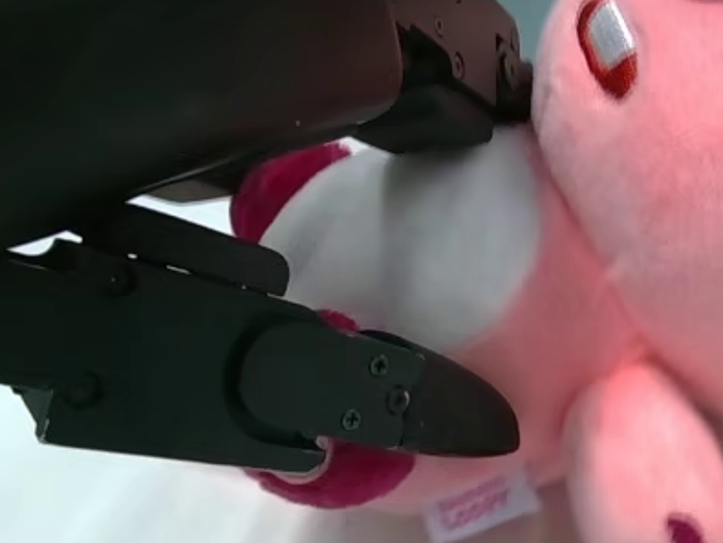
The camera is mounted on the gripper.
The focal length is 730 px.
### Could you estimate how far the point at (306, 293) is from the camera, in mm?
135 millimetres

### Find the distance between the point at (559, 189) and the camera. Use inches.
5.1 inches

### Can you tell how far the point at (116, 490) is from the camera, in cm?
23.2 centimetres

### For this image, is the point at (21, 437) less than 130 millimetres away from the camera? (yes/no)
no

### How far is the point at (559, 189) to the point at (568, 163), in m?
0.006 metres

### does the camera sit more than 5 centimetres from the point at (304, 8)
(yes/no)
yes

